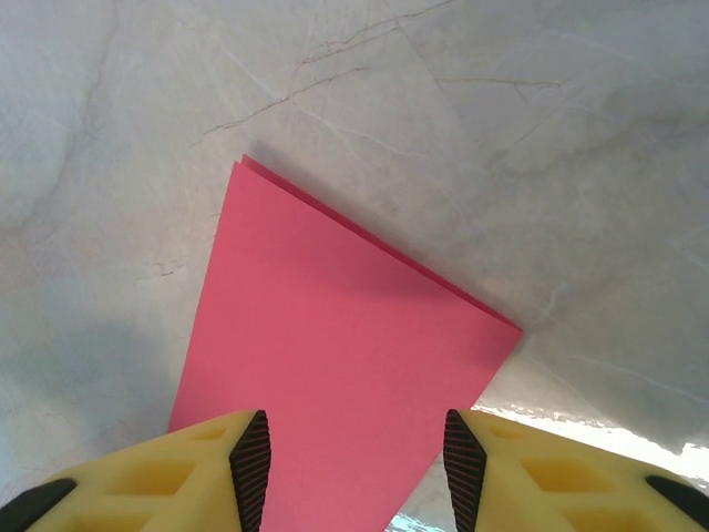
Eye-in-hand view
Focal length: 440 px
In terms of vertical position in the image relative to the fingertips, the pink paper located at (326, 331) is further up.
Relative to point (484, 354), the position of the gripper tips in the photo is lower.
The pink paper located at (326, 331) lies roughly 4.6 cm from the fingertips.
